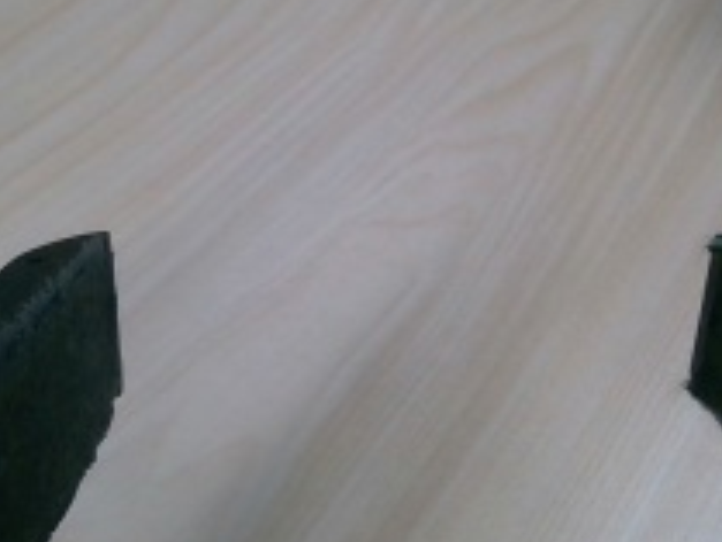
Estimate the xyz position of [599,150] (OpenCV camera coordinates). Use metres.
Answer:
(0.085, -0.044, 0.270)

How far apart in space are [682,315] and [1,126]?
0.23 meters

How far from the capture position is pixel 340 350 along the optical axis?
0.23m

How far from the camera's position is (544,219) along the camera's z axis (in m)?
0.25

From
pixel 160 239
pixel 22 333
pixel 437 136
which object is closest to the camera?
pixel 22 333

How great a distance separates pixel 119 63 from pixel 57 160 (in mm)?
47

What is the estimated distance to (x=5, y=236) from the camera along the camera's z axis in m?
0.23

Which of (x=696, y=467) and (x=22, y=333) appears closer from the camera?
(x=22, y=333)

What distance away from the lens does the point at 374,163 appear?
0.26 m

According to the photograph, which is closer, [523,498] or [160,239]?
[523,498]

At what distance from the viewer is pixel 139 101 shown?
26.2 cm

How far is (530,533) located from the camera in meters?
0.21

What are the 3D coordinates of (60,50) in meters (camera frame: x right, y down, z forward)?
(-0.112, -0.082, 0.271)

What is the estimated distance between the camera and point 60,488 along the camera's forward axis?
0.269 feet

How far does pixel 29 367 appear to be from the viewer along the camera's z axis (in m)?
0.07

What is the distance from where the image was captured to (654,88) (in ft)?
0.94

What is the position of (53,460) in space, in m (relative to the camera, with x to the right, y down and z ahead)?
(-0.033, 0.020, 0.080)

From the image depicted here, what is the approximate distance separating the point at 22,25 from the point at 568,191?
210mm

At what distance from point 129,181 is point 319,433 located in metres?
0.10

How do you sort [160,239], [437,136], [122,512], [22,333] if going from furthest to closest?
[437,136]
[160,239]
[122,512]
[22,333]

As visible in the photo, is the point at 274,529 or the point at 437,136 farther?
the point at 437,136

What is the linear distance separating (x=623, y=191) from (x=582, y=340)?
0.201 ft
